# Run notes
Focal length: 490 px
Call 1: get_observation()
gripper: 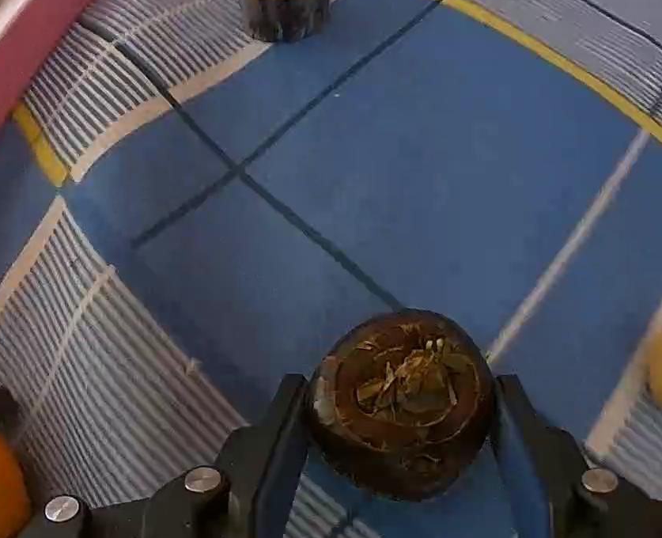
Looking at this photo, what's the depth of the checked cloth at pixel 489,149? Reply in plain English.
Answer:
That's 14.5 centimetres.
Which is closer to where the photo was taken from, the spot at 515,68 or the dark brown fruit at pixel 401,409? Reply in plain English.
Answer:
The dark brown fruit at pixel 401,409 is nearer.
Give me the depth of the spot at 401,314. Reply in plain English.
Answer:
It's roughly 11.3 centimetres from the lens.
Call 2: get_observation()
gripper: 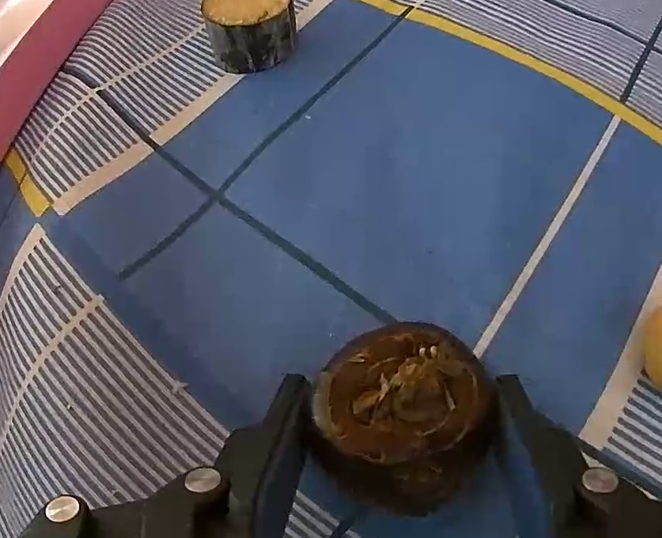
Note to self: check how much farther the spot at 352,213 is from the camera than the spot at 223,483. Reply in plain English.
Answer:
by 6.9 centimetres
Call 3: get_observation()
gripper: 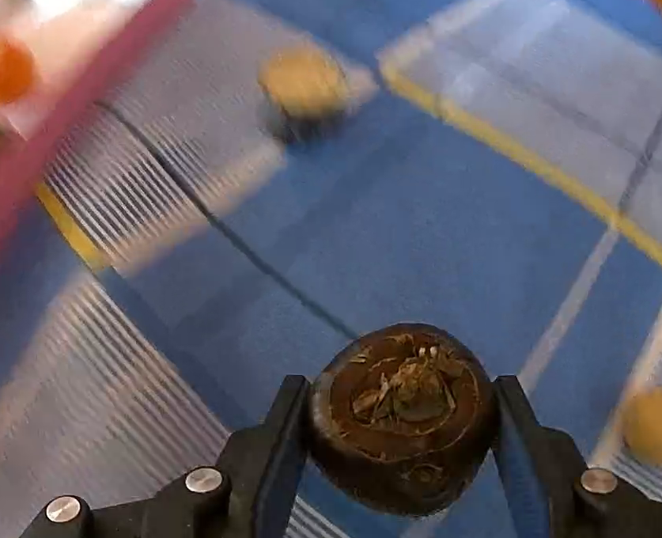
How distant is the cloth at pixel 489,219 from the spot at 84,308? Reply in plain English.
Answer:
15.8 centimetres
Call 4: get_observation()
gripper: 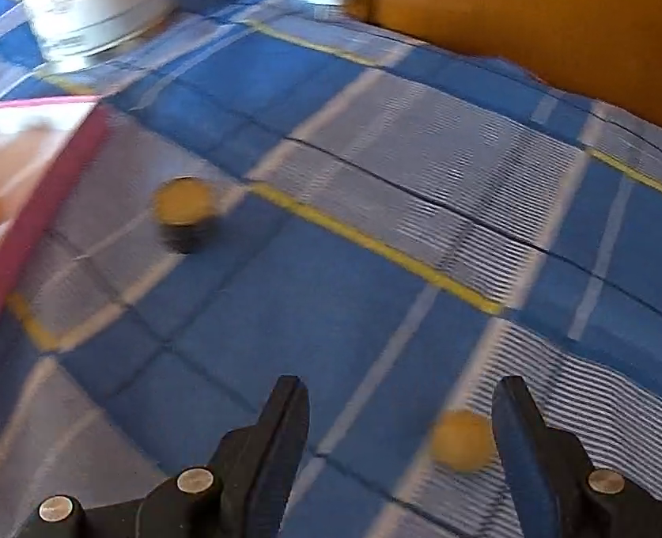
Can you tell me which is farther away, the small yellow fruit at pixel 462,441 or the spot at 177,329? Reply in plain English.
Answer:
The spot at 177,329.
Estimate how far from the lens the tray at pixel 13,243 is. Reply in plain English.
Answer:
Roughly 24.9 centimetres.
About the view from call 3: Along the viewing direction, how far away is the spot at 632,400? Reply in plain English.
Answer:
Depth: 14.2 centimetres.
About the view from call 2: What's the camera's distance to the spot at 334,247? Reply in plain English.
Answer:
Estimated at 14.2 centimetres.
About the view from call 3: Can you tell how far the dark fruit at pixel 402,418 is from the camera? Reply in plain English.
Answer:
Depth: 9.7 centimetres.
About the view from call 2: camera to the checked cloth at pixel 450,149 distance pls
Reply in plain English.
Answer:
Estimated at 14.9 centimetres.
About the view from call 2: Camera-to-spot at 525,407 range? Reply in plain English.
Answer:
The spot at 525,407 sits about 9.5 centimetres away.
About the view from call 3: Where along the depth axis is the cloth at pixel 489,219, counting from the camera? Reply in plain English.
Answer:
That's 18.4 centimetres.
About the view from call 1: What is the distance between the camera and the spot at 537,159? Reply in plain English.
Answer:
Looks like 14.2 centimetres.
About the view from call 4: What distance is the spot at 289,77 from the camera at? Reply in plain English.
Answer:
About 36.3 centimetres from the camera.
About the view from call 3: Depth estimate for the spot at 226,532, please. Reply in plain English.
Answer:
Roughly 6.8 centimetres from the viewpoint.
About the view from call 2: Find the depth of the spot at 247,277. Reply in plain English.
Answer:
14.3 centimetres or so.
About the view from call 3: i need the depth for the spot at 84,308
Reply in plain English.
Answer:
It's about 16.1 centimetres away.
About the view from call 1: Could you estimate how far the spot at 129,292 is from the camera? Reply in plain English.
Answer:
Looks like 13.9 centimetres.
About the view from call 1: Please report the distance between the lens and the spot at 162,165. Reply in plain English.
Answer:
It's about 15.4 centimetres away.
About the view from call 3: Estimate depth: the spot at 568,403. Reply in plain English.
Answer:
Close to 14.9 centimetres.
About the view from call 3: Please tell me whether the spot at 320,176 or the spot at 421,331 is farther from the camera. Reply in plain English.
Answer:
The spot at 320,176 is more distant.
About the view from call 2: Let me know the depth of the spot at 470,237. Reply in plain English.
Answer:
Roughly 13.6 centimetres.
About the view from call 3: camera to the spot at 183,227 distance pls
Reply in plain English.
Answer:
Maybe 18.3 centimetres.
